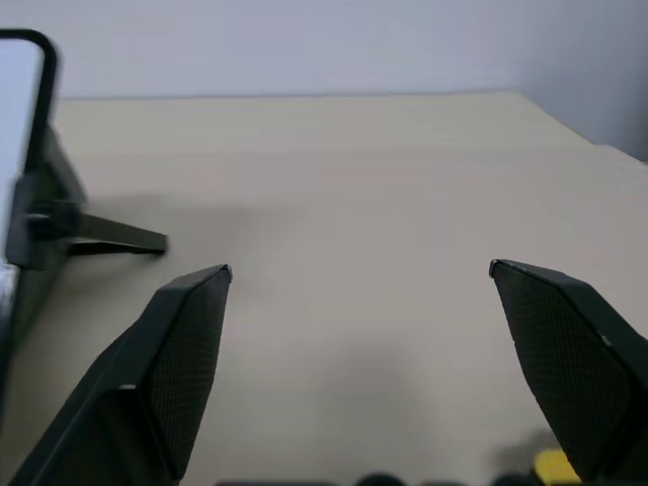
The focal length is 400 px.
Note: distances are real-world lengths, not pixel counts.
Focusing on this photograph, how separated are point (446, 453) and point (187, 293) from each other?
0.430 ft

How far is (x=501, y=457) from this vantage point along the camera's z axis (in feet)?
0.495

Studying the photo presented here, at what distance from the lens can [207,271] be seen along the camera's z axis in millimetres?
94

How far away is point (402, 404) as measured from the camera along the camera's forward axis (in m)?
0.169

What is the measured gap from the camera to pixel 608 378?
6.3cm

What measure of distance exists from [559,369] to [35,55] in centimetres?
21.4

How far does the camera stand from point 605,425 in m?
0.064

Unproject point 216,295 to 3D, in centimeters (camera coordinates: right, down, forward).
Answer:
(-2.3, 1.2, 9.0)

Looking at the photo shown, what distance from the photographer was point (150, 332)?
65 mm

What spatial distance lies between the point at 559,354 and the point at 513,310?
18 mm

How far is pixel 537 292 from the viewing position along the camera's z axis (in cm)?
8.1

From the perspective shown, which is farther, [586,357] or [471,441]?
[471,441]

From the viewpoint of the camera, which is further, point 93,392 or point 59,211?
point 59,211

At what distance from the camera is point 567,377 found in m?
0.072

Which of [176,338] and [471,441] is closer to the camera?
[176,338]

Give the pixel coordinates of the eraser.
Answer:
[556, 466]

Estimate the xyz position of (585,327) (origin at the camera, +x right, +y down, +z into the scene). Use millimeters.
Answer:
(45, 14, 67)
